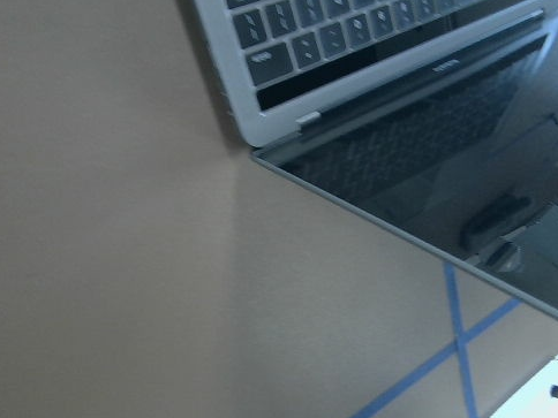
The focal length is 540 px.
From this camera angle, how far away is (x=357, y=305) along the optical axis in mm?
330

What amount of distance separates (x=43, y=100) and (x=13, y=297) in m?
0.082

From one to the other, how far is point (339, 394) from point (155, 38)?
22.9 centimetres

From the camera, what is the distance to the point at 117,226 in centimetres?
24.3

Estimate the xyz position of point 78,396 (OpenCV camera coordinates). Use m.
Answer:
(-0.090, 0.085, 0.239)

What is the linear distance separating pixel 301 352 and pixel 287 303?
0.108 ft

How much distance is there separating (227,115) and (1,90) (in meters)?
0.100

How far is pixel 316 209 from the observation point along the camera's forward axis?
30.6 cm

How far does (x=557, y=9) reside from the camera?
40.8 cm

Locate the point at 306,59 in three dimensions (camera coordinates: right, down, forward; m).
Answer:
(0.014, -0.078, 0.282)

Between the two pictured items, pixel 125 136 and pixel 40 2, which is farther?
pixel 125 136

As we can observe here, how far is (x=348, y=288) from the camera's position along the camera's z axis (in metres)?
0.325

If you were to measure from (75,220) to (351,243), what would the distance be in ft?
0.525

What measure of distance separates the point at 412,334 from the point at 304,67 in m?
0.194

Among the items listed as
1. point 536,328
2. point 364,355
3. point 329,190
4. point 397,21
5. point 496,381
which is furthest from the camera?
point 536,328

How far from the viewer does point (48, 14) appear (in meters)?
0.220

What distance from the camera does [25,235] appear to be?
0.222m

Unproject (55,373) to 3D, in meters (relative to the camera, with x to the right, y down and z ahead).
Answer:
(-0.097, 0.072, 0.233)

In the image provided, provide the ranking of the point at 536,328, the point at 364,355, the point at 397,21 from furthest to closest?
the point at 536,328 → the point at 364,355 → the point at 397,21

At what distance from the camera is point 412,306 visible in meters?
0.359

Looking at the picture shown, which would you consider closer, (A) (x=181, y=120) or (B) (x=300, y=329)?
(A) (x=181, y=120)

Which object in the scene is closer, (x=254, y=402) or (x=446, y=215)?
(x=446, y=215)

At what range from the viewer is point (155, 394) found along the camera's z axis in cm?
26.0
